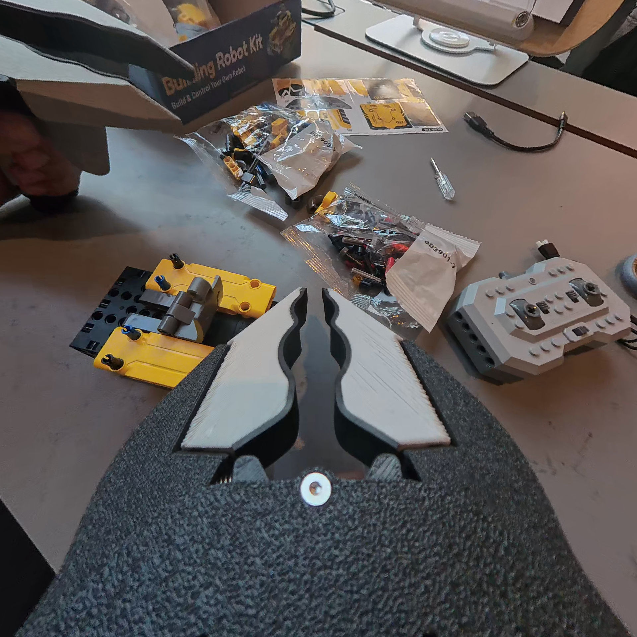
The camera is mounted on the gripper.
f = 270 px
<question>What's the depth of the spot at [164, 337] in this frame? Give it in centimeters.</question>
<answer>14.0</answer>
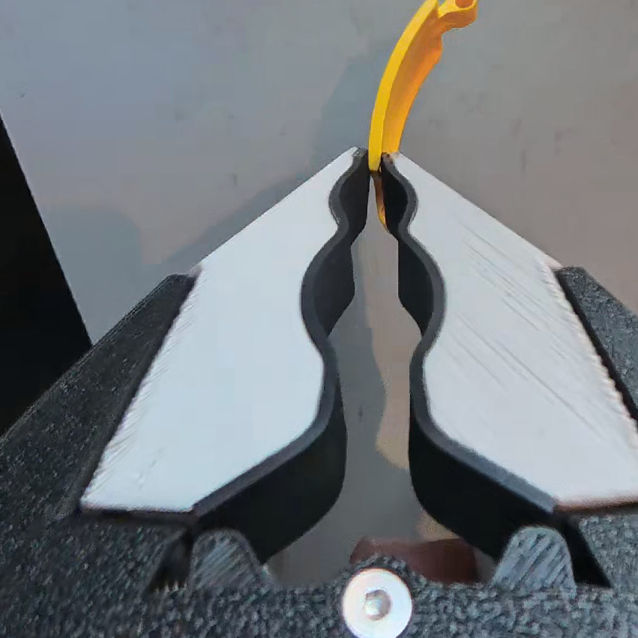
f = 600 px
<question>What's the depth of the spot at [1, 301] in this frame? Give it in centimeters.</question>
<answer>33.5</answer>
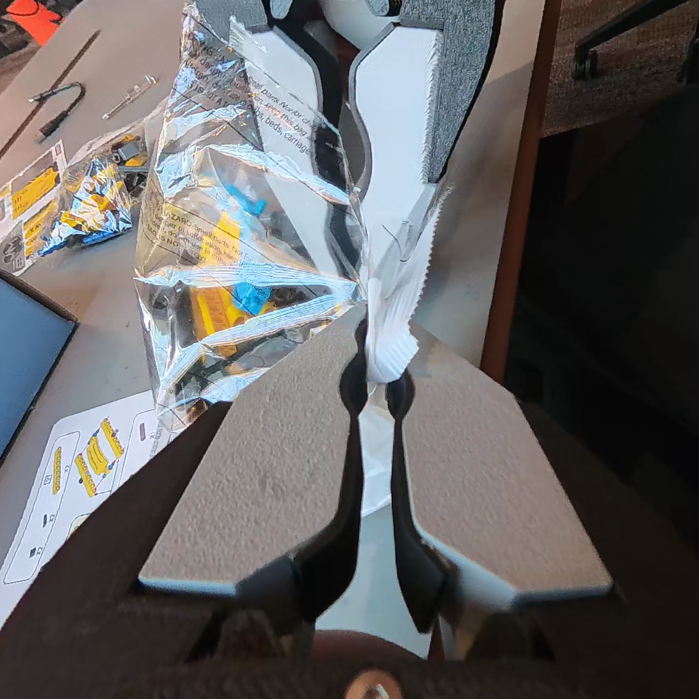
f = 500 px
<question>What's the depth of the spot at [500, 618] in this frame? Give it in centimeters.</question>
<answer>5.9</answer>
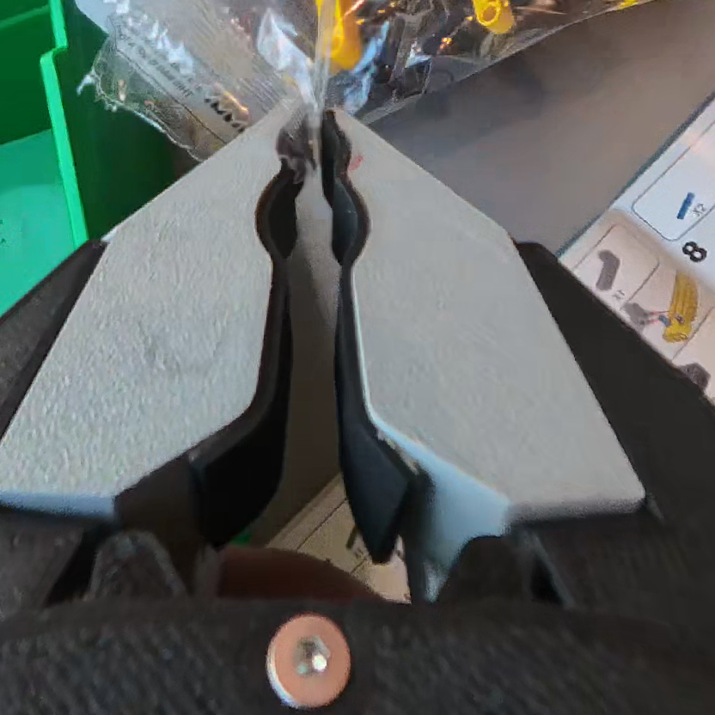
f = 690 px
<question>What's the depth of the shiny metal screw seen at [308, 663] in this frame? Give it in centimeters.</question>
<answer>5.9</answer>
